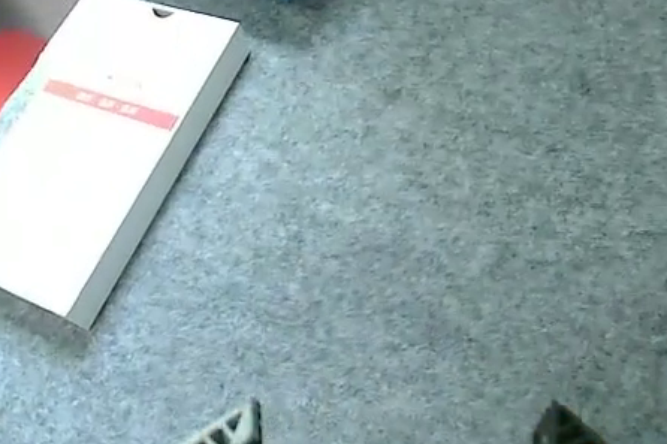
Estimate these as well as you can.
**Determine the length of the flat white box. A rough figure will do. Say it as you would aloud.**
Seven inches

